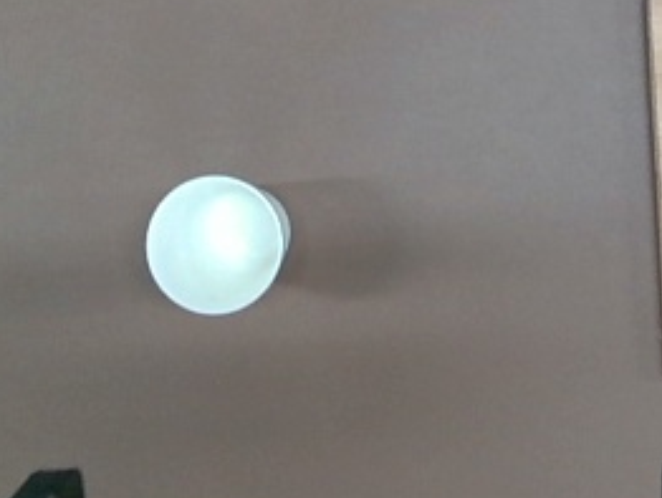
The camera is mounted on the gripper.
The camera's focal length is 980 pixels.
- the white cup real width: 3in.
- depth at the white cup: 22in.
